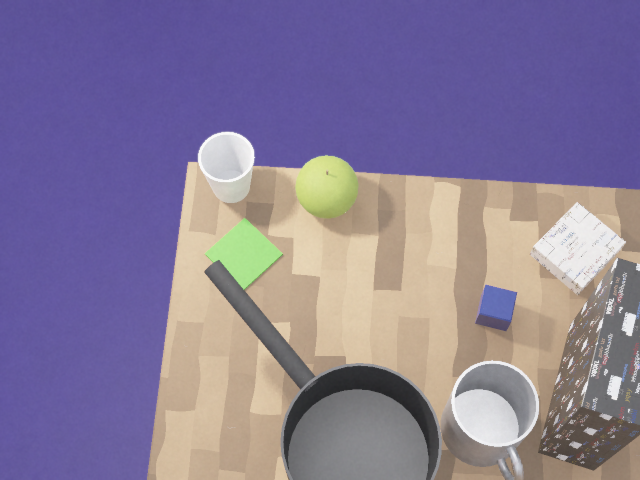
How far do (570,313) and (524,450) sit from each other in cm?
17.7

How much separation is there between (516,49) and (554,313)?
1.275 meters

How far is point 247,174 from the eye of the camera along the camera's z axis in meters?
1.261

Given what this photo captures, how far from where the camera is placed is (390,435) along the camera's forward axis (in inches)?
47.72

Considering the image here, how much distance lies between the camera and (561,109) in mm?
2363

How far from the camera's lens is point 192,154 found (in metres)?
2.320

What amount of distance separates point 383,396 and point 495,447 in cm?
17.0

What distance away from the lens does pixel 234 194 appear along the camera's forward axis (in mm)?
1298

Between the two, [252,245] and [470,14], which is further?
[470,14]

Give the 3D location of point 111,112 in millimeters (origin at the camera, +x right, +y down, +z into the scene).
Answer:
(-463, -283, 2360)

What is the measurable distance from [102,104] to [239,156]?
1.144 metres

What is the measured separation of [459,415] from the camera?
1.221 meters

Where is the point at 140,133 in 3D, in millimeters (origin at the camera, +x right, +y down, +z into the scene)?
(-395, -234, 2340)

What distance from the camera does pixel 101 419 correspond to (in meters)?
2.095

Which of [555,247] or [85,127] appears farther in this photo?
[85,127]

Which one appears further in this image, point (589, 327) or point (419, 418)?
point (419, 418)

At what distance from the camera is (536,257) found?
4.240ft
